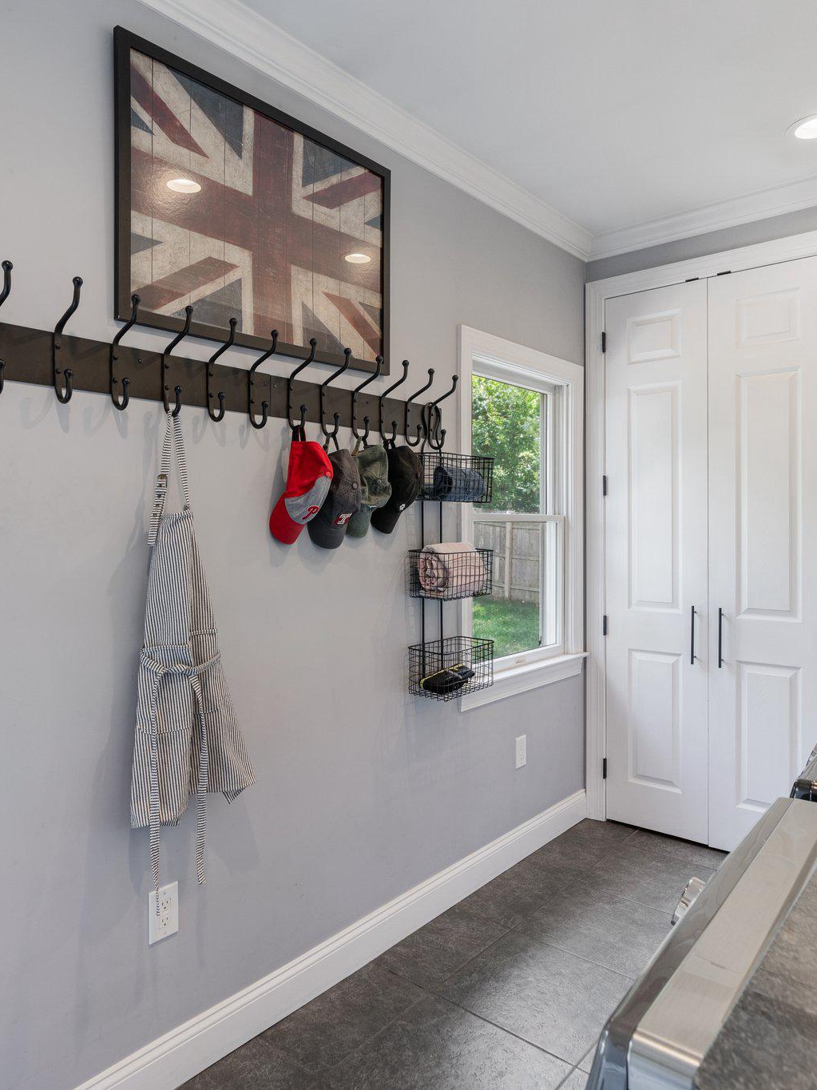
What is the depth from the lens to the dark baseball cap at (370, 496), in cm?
220.1
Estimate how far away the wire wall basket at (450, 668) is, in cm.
249.7
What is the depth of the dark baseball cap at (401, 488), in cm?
226.0
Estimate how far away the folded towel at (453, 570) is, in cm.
249.2
